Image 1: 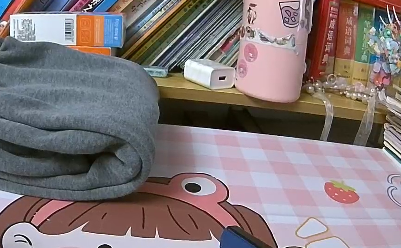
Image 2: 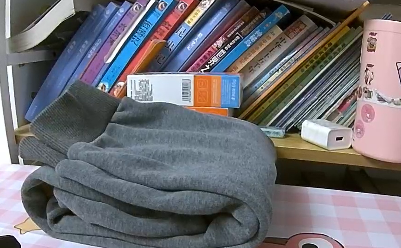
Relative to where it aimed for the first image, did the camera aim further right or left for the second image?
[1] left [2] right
[1] left
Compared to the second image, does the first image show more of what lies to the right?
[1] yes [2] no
[1] yes
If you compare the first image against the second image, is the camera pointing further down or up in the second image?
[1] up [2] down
[1] up
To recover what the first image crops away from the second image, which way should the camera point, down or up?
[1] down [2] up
[2] up
